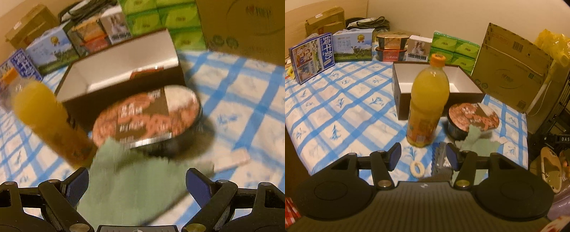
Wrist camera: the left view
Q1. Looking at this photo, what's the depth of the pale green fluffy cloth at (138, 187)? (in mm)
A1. The pale green fluffy cloth at (138, 187) sits about 320 mm away.

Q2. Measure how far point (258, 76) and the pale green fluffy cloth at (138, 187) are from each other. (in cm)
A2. Just about 39.4 cm.

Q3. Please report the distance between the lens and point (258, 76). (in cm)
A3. The camera is 43.7 cm from point (258, 76).

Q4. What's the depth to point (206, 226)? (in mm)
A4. Looks like 62 mm.

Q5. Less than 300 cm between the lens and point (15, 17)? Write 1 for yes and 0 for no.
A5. 1

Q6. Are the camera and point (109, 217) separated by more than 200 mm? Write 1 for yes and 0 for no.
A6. 1

